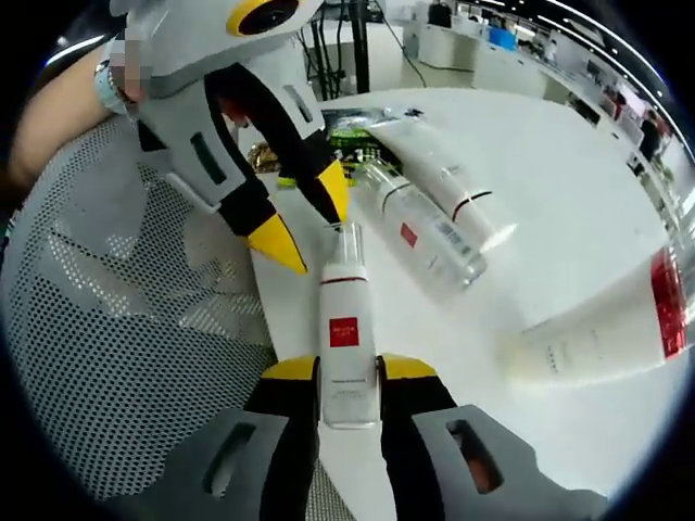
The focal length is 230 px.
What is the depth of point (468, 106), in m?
0.29
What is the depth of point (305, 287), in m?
0.16
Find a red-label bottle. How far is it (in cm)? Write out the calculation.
Location: (348, 342)
Edges: (319, 327), (371, 325)
Apparent size = √((371 - 319)² + (327 - 325)²) = 52 px
Real size ≈ 2.7 cm
Depth = focal length · real size / apparent size = 230 · 2.7 / 52 = 11.9 cm
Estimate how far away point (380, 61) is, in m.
1.31
